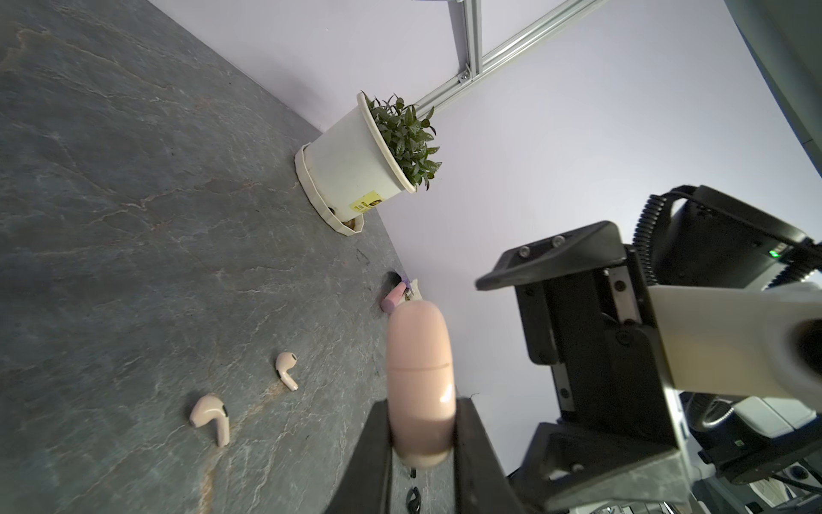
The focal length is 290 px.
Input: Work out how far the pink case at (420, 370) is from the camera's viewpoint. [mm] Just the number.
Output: 80
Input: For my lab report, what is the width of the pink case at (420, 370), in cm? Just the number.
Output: 2
